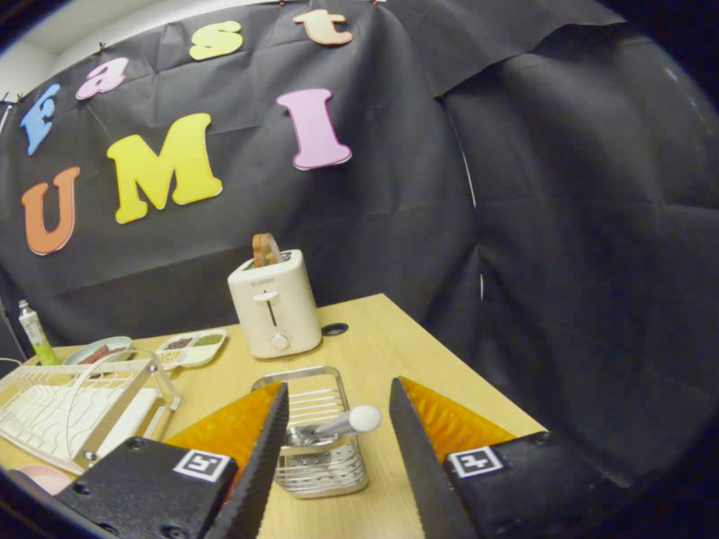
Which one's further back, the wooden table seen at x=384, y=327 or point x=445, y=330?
point x=445, y=330
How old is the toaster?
I can't tell its age from the photo.
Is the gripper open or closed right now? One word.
Open
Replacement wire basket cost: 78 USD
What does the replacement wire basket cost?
It costs 78 USD.
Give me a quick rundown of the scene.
A gripper with two orange-lined fingers is over a light wood table holding a toaster, a metal wire basket, a white dish rack and some dishes. Behind the table is a black cloth backdrop with colorful letters on it.
